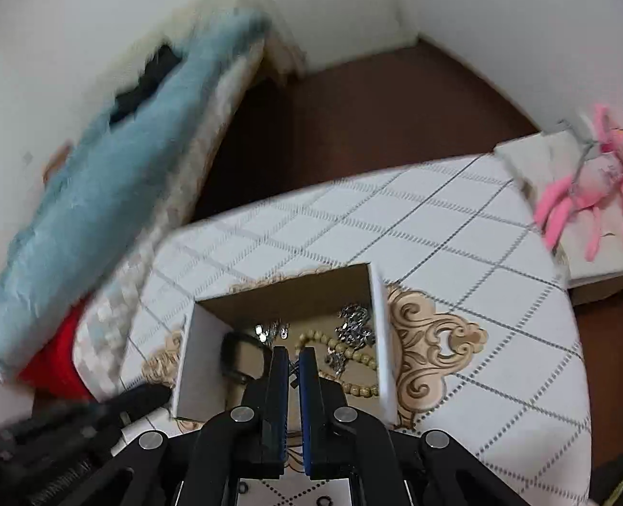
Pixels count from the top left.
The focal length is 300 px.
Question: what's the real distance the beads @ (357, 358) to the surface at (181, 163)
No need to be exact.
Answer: 0.64 meters

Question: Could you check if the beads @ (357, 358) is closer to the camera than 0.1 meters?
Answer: no

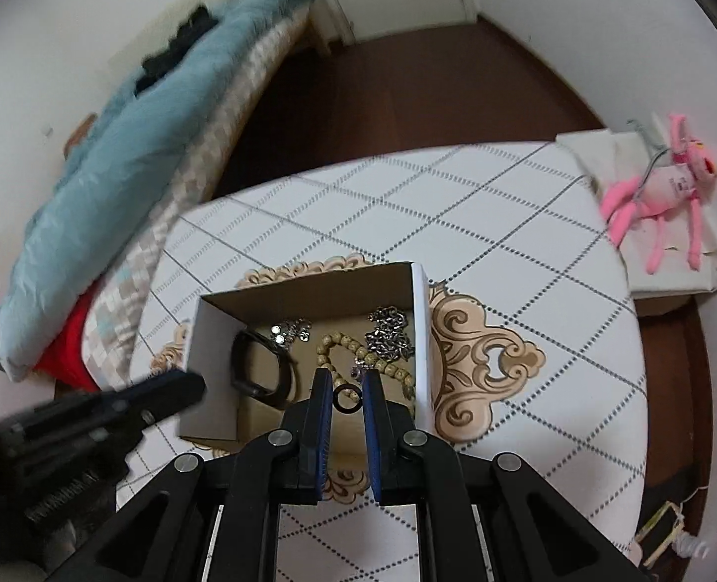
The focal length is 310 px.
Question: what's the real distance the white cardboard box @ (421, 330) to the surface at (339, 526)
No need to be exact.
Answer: 0.17 meters

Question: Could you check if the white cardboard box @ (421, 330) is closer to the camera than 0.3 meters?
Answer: yes

